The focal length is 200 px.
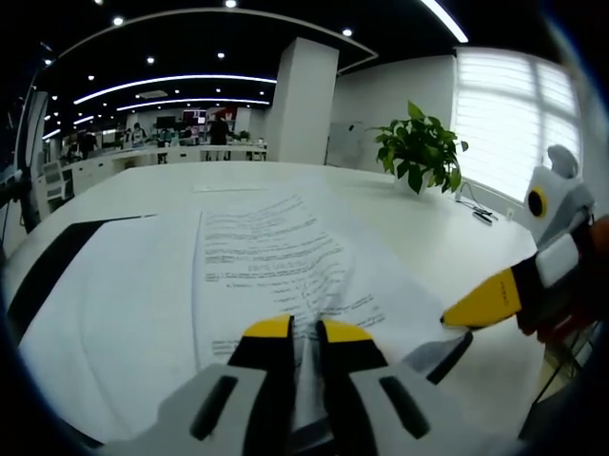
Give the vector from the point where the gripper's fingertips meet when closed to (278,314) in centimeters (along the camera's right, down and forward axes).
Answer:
(-2.2, -0.1, 0.6)

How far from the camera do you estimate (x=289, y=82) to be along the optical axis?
220.6cm

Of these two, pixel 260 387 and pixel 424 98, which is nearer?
pixel 260 387

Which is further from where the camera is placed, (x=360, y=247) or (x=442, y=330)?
(x=360, y=247)

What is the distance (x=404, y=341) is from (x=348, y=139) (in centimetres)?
345.8

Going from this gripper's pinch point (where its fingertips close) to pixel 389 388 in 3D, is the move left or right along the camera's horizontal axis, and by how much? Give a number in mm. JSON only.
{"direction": "right", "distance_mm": 25}

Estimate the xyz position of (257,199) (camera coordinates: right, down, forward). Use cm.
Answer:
(-9.5, -5.6, 37.9)

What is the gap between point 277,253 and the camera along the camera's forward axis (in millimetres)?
193

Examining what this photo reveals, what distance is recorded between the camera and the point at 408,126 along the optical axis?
0.650m

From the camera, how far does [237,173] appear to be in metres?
0.623

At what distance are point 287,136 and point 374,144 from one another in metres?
1.296

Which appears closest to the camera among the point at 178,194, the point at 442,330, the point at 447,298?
the point at 442,330

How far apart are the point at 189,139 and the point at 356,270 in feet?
13.832

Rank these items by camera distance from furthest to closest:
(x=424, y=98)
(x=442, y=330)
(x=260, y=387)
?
(x=424, y=98)
(x=442, y=330)
(x=260, y=387)

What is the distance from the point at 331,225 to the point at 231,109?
23.428 ft

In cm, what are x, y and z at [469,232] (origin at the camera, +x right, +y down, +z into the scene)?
(41.8, 1.2, 38.7)

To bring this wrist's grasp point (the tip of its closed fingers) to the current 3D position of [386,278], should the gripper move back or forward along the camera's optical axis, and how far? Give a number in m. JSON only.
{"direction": "forward", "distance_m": 0.054}

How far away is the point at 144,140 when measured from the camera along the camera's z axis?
370.6 centimetres

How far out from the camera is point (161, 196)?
33.9 cm

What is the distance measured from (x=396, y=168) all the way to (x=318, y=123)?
242.8 centimetres

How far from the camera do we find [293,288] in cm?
14.9

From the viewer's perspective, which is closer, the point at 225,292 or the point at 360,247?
the point at 225,292

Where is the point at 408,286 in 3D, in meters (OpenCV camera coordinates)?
(0.093, 0.054, 0.160)

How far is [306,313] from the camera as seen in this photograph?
0.417 feet

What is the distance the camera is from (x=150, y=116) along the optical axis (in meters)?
4.460

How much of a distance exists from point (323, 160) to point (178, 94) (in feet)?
18.351

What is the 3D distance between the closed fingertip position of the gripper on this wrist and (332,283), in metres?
0.048
